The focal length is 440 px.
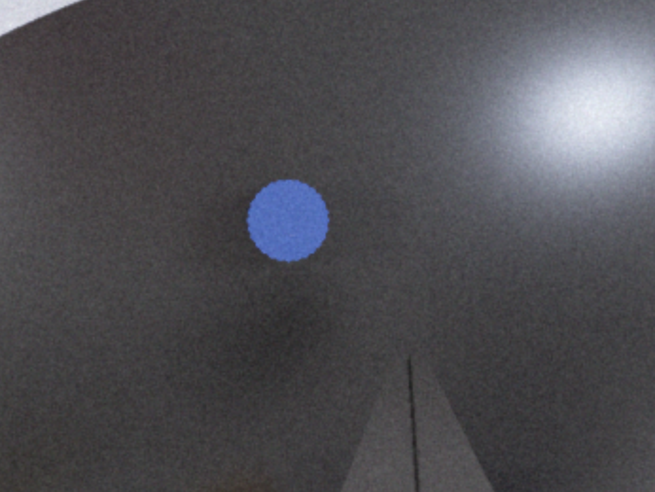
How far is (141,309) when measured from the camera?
0.516 feet

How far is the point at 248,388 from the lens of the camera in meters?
0.167

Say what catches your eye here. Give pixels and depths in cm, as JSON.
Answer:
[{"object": "cap", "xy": [288, 220], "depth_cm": 14.7}]

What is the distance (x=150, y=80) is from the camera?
151mm

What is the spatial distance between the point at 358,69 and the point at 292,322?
0.340ft

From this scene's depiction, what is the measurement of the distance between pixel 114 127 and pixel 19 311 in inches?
3.33

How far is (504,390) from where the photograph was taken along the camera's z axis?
18.8 centimetres

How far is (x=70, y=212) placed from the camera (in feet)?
0.491

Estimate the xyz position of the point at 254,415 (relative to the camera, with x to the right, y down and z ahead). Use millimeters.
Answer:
(-30, 69, 168)

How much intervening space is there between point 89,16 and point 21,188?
0.244 ft

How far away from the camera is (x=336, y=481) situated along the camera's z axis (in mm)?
176

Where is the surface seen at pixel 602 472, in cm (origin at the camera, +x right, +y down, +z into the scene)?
(16.4, 14.5, 20.8)

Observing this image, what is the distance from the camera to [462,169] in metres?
0.176

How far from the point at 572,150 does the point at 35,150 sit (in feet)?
0.787

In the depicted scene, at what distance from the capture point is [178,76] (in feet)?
0.501
